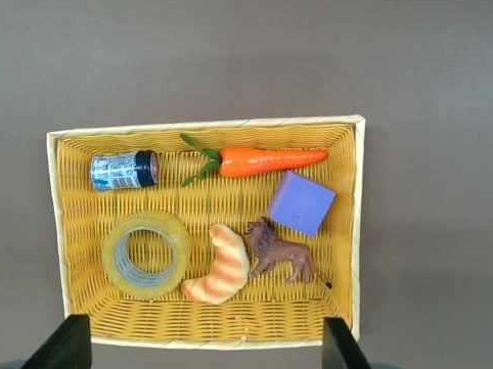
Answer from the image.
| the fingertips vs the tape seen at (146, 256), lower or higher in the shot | lower |
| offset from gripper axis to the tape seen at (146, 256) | 4.5 inches to the left; 3.7 inches down |
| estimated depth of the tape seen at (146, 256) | 22.4 inches |
